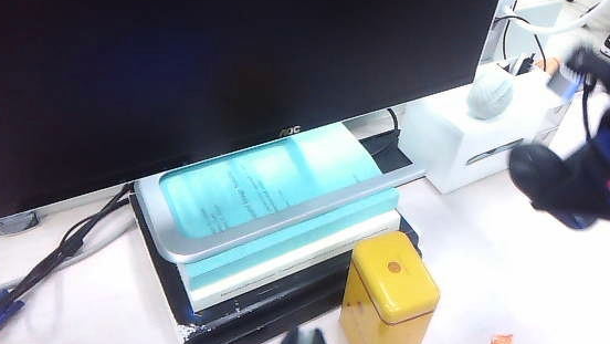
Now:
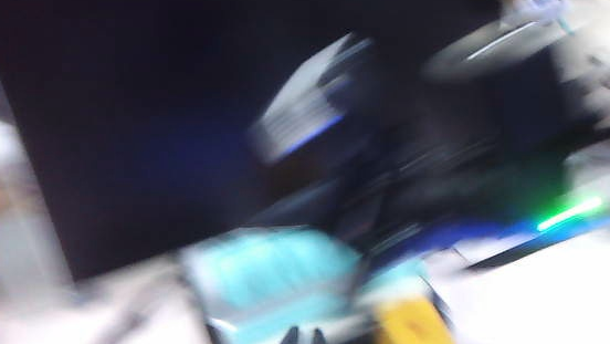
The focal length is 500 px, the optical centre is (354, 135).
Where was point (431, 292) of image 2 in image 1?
[407, 227]
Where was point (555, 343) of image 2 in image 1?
[525, 276]
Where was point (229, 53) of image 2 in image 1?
out of view
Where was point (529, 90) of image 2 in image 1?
moved
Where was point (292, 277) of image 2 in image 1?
[255, 206]
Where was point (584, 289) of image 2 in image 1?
[555, 221]
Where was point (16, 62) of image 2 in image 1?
out of view
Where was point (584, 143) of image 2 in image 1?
moved
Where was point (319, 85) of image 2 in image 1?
moved
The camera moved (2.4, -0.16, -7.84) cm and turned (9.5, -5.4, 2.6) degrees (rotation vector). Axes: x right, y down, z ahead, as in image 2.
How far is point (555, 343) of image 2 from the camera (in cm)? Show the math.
In image 1: (525, 276)
Lens distortion: small
Corrected for the turn = (525, 276) rotated by (-9.5, 5.4, -2.6) degrees = (602, 369)
Shift in x = 602 - 555 = 47 px
Pixels from centre = 602 - 354 = 248 px
Depth = (focal length × move right - pixels from centre × move ahead) / shift = (500 × 2.4 - 248 × (-7.84)) / 47 = (1200 - (-1944.32)) / 47 = 3144.32 / 47 = 66.9 cm
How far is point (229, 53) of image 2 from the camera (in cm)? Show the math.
In image 1: out of view, so can't triangulate
Estimated depth ≈ 44.1 cm
